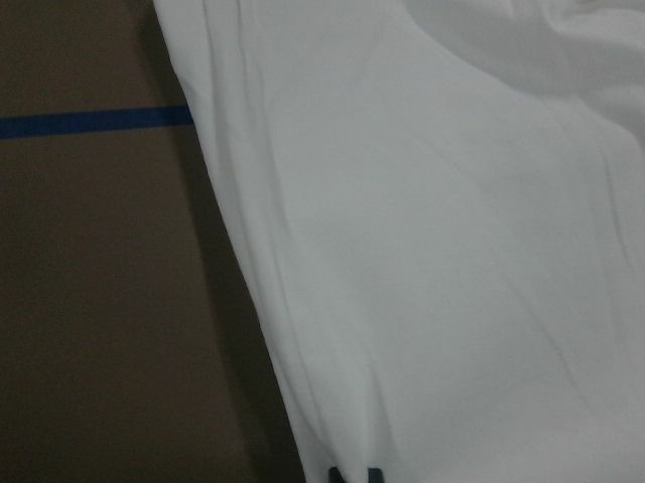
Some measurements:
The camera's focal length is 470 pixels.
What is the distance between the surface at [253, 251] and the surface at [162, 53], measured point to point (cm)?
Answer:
10.9 centimetres.
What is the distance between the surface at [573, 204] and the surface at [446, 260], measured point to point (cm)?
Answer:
7.8 centimetres.
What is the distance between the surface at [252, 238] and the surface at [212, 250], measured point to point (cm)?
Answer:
2.0 centimetres.
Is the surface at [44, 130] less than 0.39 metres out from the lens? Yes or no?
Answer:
Yes.
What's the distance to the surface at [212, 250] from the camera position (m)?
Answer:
0.187 metres.
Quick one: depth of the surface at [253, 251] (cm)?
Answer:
17.6 centimetres.
